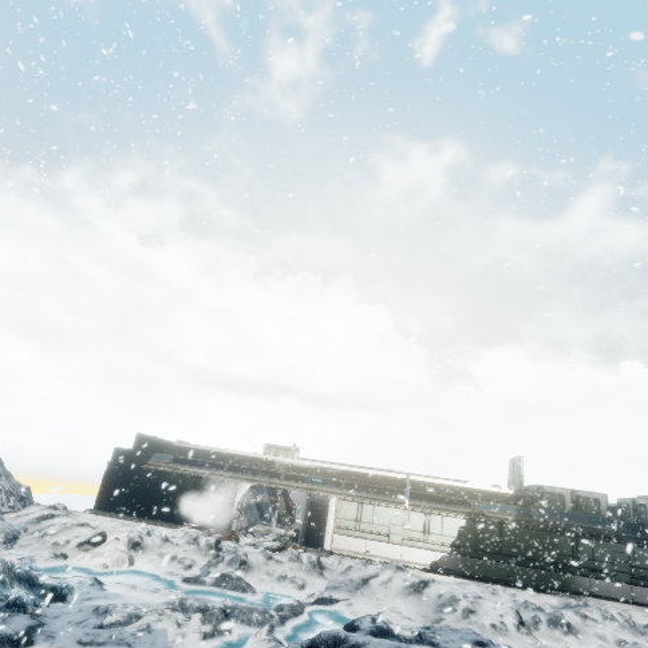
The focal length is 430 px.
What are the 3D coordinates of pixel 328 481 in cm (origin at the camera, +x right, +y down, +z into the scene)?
(40, 1166, 3073)

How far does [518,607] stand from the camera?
17395 mm

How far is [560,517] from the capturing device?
68.8ft

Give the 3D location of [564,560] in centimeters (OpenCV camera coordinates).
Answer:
(1184, 1176, 2029)

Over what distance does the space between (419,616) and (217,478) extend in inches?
532

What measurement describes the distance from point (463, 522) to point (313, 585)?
28.2ft

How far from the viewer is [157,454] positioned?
27132 mm

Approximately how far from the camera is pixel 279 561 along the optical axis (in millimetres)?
19105

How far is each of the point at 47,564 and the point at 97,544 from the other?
8.84 ft

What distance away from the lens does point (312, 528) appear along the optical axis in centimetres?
2302

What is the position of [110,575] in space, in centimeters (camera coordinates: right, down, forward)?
(-838, 1003, 1686)

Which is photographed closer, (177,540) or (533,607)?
(533,607)

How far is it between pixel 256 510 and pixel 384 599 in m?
16.8

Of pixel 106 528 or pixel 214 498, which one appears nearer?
pixel 106 528

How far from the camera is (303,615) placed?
1458 centimetres

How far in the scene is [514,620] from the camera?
15.5 meters

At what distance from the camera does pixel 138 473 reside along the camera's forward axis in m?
25.8

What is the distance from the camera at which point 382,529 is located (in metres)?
22.2

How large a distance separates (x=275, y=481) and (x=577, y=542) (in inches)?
632

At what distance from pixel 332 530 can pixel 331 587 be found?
15.2ft

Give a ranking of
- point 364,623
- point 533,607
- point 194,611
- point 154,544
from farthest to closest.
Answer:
1. point 154,544
2. point 533,607
3. point 364,623
4. point 194,611

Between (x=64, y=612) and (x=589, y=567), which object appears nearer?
(x=64, y=612)

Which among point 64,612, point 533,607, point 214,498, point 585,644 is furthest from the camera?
point 214,498
